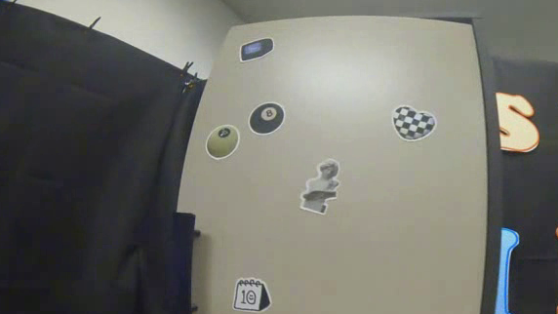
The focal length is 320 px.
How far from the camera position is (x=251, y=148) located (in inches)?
13.98

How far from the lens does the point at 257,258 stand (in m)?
0.31

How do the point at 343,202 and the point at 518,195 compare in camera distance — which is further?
the point at 518,195

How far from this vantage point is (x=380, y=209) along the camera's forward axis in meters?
0.30

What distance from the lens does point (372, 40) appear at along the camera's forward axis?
375 mm

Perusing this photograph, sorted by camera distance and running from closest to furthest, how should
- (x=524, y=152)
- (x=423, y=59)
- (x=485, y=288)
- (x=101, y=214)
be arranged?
1. (x=485, y=288)
2. (x=423, y=59)
3. (x=101, y=214)
4. (x=524, y=152)

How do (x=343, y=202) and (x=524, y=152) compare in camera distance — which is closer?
(x=343, y=202)

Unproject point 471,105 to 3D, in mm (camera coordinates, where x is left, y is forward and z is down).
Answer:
(-213, 312, -80)

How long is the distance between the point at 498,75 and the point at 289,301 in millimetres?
988

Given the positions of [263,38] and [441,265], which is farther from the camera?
[263,38]

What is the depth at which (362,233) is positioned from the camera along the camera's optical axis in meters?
0.29

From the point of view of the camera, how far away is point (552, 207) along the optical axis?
551 millimetres

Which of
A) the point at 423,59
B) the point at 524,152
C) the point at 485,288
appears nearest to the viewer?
the point at 485,288

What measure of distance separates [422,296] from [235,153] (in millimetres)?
269

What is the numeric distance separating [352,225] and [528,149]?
691mm

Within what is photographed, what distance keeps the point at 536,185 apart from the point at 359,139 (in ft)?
2.04

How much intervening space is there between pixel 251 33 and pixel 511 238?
0.73 meters

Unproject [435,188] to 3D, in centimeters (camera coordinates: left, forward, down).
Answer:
(-15.8, 28.8, 3.2)

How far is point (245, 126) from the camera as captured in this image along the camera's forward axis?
369mm

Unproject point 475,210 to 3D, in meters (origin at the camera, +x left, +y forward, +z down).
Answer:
(-0.200, 0.271, 0.055)

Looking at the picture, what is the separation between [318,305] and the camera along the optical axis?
27.9 centimetres

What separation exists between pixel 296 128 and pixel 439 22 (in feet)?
0.88

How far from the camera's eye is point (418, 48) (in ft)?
1.17
